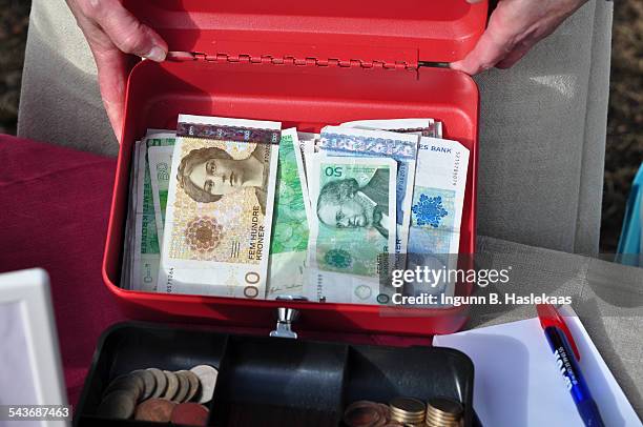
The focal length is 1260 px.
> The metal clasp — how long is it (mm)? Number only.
28
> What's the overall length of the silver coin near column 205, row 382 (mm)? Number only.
24
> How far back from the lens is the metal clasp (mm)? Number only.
867
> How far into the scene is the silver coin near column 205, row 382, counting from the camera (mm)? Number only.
835
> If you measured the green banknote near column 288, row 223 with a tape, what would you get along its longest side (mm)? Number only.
127
